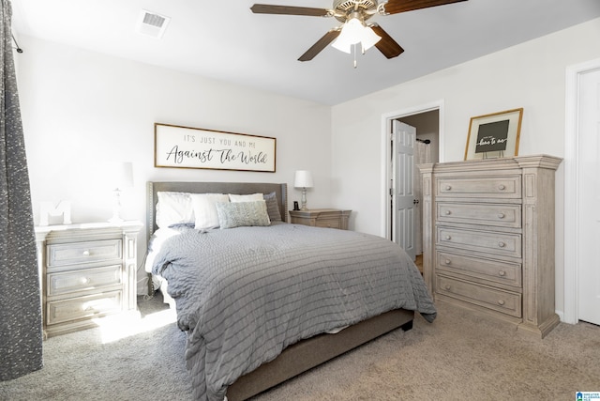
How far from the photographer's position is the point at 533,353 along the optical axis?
203 centimetres

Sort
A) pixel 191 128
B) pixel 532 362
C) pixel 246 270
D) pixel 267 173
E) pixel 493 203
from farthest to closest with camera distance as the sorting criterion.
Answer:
pixel 267 173
pixel 191 128
pixel 493 203
pixel 532 362
pixel 246 270

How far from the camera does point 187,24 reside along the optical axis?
242cm

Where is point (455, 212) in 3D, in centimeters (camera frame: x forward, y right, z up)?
(282, 145, -11)

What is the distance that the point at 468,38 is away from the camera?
265cm

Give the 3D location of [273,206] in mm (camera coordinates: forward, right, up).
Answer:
(3654, -323, -68)

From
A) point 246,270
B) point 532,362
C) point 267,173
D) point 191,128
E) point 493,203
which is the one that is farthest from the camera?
point 267,173

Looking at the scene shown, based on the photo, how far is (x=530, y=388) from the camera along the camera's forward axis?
5.44 ft

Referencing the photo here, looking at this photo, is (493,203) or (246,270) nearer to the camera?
(246,270)

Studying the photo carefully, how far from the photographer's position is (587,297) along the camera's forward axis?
8.13 feet

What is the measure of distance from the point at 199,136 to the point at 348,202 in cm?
230

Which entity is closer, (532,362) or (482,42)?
(532,362)

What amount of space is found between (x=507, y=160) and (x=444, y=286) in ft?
4.19

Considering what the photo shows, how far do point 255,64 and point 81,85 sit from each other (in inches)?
65.5

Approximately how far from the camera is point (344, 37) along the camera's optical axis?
1.83 metres

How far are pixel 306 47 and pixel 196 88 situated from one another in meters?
1.45

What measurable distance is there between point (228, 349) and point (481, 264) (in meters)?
2.28

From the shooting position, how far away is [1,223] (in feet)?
3.61

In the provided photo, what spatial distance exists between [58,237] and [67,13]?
5.59 ft

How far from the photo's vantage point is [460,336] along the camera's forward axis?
88.7 inches

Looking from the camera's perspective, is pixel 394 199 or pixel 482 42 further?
pixel 394 199

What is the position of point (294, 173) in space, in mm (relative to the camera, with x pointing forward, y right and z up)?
(4375, -75, 393)

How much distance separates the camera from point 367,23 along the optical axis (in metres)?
1.89
